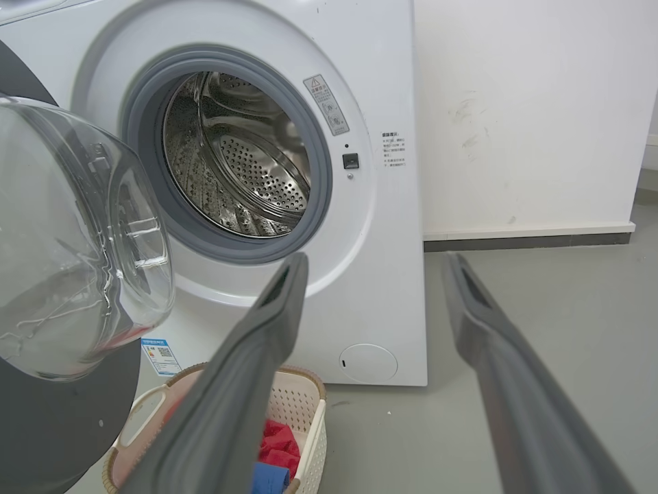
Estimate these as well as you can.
(1) How far away from the viewer does the point at [329, 149] sit?
Solution: The distance from the camera to the point at [329, 149] is 49 cm.
(2) Can you tell how much farther the camera is from the point at [251, 164] than from the point at [460, 387]?
Solution: The difference in camera distance, the point at [251, 164] minus the point at [460, 387], is 25 cm.
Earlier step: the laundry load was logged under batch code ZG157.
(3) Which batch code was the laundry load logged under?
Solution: Batch code ZG157
(4) If I'm looking through this camera, how far away is the machine at [371, 287]?
Solution: The distance from the camera to the machine at [371, 287] is 56 cm.
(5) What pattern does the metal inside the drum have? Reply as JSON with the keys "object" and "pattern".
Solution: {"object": "drum", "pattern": "small round holes"}
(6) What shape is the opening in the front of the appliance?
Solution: The opening is round.
(7) Which is nearer to us in this shot, the point at [528, 49] or the point at [330, 439]?
Solution: Of the point at [330, 439] and the point at [528, 49], the one nearer the lens is the point at [330, 439].
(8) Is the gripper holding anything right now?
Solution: No, the gripper's jaws are open and empty.
